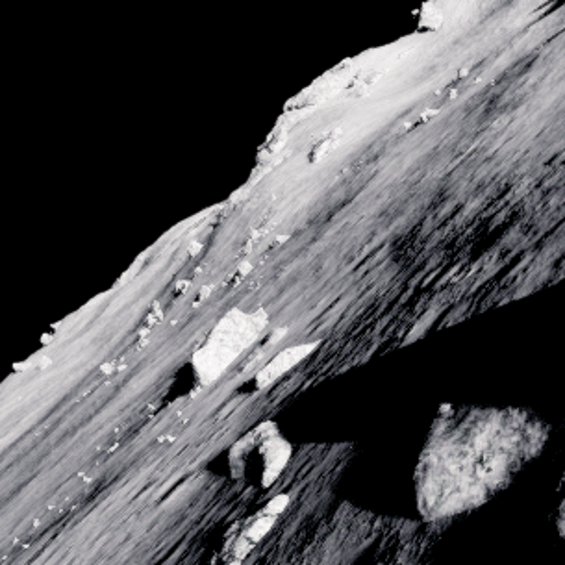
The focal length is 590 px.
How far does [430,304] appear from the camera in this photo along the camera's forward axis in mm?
17693

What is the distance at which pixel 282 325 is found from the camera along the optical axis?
110 feet

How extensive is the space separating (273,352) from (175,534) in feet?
42.7

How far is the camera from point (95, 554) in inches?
802

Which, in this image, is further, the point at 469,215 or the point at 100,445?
the point at 100,445

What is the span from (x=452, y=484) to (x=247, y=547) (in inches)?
223

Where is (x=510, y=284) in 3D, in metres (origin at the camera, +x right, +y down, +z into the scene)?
(5.58, 0.07, 14.11)

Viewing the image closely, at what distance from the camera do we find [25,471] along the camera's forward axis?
54.1m

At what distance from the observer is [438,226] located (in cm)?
2759

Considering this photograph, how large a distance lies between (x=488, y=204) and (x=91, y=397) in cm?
5891

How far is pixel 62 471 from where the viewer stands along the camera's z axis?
1616 inches

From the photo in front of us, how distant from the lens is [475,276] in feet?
55.4

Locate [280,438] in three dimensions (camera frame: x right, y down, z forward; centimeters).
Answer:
(-3, 444, 1643)

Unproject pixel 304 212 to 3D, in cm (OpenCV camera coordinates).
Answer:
(338, -889, 8281)

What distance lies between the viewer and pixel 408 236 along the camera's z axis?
1215 inches

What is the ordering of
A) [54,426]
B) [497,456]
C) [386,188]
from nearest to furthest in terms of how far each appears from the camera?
1. [497,456]
2. [386,188]
3. [54,426]

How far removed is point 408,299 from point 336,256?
21.7 m

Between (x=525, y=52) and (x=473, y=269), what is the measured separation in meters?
63.8

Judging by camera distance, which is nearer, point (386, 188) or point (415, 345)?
point (415, 345)

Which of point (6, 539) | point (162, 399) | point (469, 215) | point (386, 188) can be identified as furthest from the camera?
point (386, 188)

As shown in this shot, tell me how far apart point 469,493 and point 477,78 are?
7685cm

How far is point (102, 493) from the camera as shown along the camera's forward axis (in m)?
27.4

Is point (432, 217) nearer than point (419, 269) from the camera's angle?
No
